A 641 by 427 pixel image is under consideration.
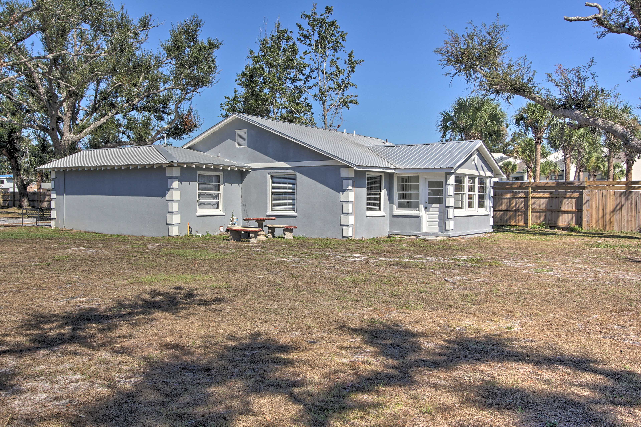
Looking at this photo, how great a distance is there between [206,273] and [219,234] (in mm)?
9213

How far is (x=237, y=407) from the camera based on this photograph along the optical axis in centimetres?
397

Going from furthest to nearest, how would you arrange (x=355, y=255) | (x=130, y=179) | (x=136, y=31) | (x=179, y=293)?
(x=136, y=31), (x=130, y=179), (x=355, y=255), (x=179, y=293)

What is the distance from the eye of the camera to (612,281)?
31.6ft

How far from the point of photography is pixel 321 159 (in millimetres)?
17797

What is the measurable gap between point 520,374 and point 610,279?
6.30m

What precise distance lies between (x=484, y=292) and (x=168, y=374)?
5.79 m

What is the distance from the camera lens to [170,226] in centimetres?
1780

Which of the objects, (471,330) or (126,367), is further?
(471,330)

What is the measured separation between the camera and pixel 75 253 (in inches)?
515

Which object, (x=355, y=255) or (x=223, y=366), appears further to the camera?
(x=355, y=255)

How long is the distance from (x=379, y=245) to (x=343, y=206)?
7.09 ft

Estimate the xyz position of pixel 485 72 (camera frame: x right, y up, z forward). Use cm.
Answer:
(657, 560, 2020)

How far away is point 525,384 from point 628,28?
57.7 feet

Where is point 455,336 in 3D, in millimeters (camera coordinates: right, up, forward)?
(1606, -1458, 6043)

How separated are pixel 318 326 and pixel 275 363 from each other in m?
1.43

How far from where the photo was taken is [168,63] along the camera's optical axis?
3428 centimetres

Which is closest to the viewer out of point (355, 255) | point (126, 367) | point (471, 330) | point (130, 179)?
point (126, 367)

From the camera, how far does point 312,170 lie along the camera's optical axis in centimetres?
1803

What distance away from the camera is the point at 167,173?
58.1 ft

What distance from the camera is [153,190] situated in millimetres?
18266

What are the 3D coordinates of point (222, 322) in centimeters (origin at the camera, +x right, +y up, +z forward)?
(-125, -139, 650)

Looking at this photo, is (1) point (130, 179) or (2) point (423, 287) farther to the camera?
(1) point (130, 179)
